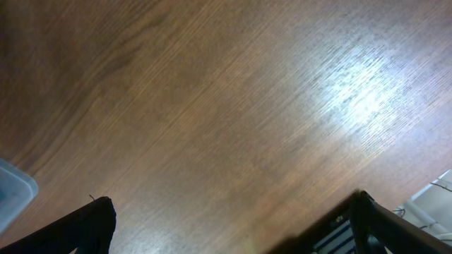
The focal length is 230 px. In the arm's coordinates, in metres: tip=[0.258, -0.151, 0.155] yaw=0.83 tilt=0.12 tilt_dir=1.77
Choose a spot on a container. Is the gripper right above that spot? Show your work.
Container: at (10, 190)
Spot straight below the gripper: (214, 108)
Offset right in the image ≈ -0.241 m
Offset up in the image ≈ -0.097 m
Image right, in the arm's axes = (cos(yaw), sin(yaw)) = (cos(0.83), sin(0.83)) = (0.675, 0.738)
Image up, in the arm's axes = (-sin(yaw), cos(yaw)) = (-0.738, 0.675)
Move = offset right × image right + offset up × image up = -0.241 × (0.675, 0.738) + (-0.097) × (-0.738, 0.675) = (-0.091, -0.243) m
New position = tip + move = (0.258, -0.151) + (-0.091, -0.243) = (0.167, -0.394) m
Length of the move = √((-0.091)² + (-0.243)²) = 0.259 m
Lined up (within 0.02 m)? 0.259 ≥ 0.02, so no
